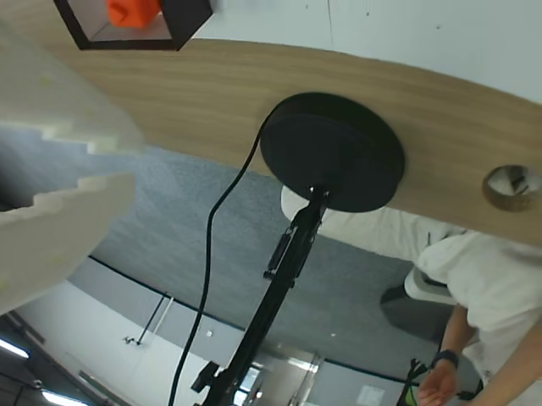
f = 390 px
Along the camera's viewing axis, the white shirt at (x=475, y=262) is 23.7 inches out.
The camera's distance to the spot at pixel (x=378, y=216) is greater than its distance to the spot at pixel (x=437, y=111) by 19.4 inches.
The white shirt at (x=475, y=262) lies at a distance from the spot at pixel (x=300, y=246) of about 15.8 inches.
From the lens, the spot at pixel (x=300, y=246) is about 16.0 inches away.
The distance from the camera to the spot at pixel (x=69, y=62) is 20.8 inches.
